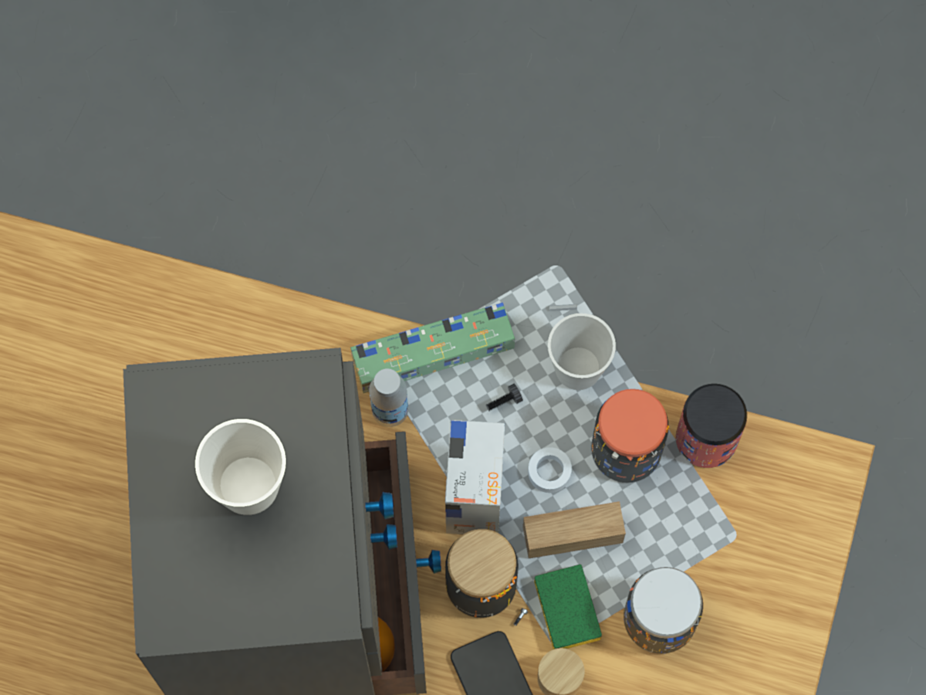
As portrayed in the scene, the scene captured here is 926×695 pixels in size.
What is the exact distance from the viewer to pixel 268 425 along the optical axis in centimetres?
248.6

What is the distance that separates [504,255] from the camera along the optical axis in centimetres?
375.0

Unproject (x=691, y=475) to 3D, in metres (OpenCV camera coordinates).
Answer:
(0.269, 0.151, 2.915)

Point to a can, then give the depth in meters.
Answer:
[711, 425], 2.819 meters

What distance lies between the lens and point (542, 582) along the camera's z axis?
9.358ft

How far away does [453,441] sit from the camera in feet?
9.079

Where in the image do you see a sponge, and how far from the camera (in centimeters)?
(567, 607), 284.4 centimeters

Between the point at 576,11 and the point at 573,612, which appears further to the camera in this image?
the point at 576,11

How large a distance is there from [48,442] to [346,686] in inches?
20.25

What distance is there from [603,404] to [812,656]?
38.1 centimetres

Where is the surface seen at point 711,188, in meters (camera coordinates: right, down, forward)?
(0.381, -0.244, 3.783)

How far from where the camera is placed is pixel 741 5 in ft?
12.713

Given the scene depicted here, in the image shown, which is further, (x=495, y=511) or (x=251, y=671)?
(x=495, y=511)

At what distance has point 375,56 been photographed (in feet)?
12.628

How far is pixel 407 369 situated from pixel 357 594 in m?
0.527

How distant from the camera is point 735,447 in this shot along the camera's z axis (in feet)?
9.420

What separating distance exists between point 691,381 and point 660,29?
575 mm

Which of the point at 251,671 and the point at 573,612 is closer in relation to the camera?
the point at 251,671

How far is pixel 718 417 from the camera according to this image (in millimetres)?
2822
